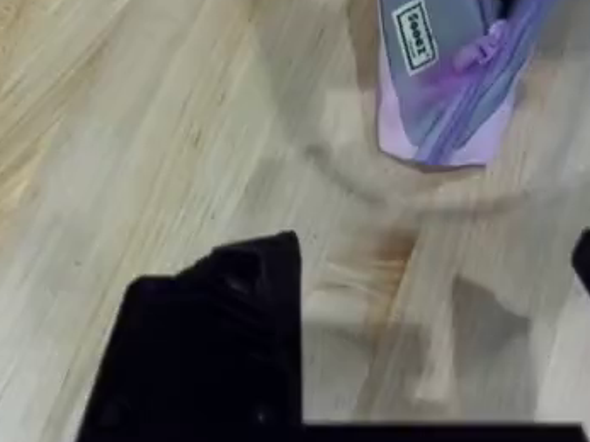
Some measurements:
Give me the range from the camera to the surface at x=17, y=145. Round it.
38 centimetres.

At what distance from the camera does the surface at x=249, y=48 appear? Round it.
39 centimetres.

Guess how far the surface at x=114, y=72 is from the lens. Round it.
39 centimetres.

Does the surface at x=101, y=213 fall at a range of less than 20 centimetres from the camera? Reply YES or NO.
NO.

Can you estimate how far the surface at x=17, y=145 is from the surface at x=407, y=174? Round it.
24 centimetres.

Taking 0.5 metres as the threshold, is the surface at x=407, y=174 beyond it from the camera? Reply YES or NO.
NO.

